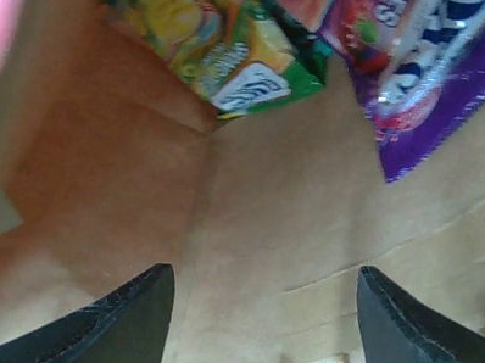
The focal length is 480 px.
If the green packet near (202,20) were slid straight toward the purple packet near (446,50), would it move left or right across the image? -> right
Should I tell a person facing the camera to turn to their left from the green packet near (202,20) to find the purple packet near (446,50)? -> yes
